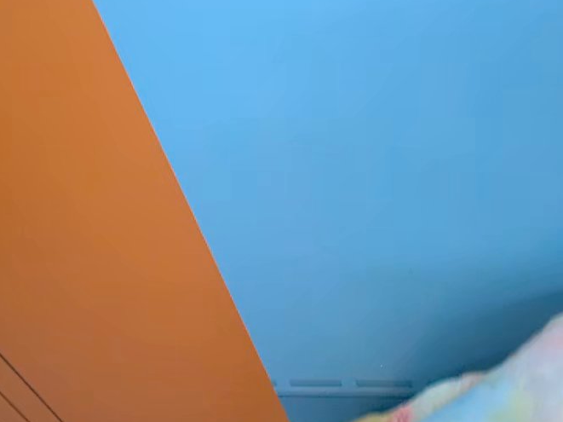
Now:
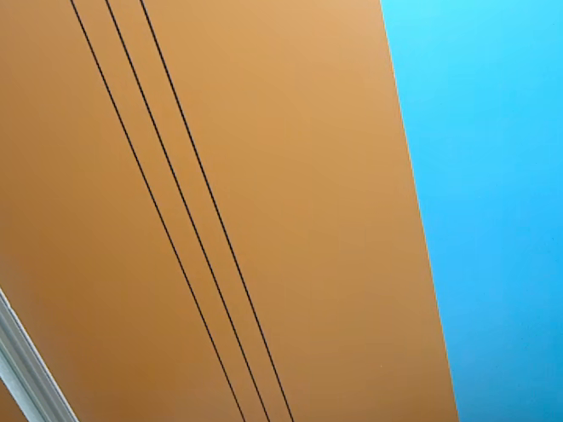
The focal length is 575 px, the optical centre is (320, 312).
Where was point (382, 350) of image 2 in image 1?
[115, 274]
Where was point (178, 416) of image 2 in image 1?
out of view
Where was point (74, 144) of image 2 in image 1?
out of view
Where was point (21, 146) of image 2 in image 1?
out of view
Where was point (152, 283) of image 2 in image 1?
out of view
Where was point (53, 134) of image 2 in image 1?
out of view
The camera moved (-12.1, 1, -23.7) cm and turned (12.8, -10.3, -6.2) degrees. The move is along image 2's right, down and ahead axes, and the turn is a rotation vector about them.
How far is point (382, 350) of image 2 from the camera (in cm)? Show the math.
Same point in image 1: (115, 274)
Lens distortion: small
Corrected for the turn = (115, 274) rotated by (-12.8, 10.3, 6.2) degrees = (223, 386)
Shift in x = 223 − 382 = -159 px
Pixels from centre = 223 − 320 = -97 px
Depth = (focal length × move right − pixels from centre × move ahead) ÷ shift = (575 × (-12.1) − (-97) × (-23.7)) ÷ (-159) = (-6957.5 − 2298.9) ÷ (-159) = -9256.4 ÷ (-159) = 58.2 cm
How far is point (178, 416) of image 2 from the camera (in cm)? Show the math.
Same point in image 1: out of view, so can't triangulate
Depth by eye ≈ 78.1 cm
